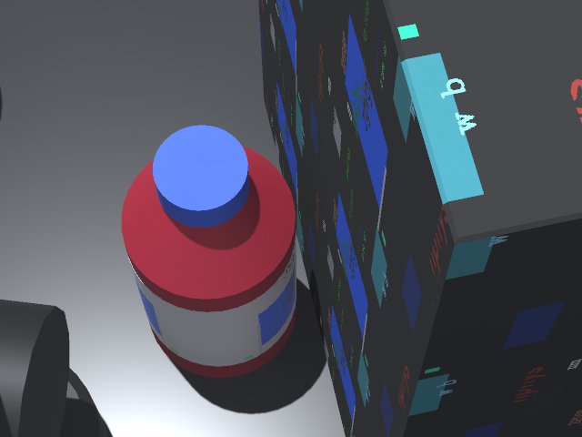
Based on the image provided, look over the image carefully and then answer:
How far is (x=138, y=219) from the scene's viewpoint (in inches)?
17.16

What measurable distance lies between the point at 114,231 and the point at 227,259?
0.124 metres

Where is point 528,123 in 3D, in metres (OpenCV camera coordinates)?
(0.042, -0.017, 0.232)

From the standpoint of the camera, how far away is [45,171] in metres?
0.552

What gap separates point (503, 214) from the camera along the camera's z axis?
22.5 centimetres

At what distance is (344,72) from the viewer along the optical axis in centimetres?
31.2

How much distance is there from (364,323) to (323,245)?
0.237ft

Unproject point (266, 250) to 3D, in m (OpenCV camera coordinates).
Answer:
(-0.008, 0.011, 0.435)

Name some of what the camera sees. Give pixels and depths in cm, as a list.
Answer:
- bottle (213,252): 42.5 cm

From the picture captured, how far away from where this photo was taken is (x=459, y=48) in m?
0.238

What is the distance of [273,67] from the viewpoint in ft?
1.610

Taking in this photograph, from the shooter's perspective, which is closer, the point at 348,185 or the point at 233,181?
the point at 348,185

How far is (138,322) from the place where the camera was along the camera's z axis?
1.718ft

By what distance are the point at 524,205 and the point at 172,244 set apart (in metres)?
0.216

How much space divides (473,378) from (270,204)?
14.7 cm

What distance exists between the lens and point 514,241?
22.8 cm

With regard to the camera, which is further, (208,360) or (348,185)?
(208,360)

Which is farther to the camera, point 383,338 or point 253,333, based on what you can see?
point 253,333
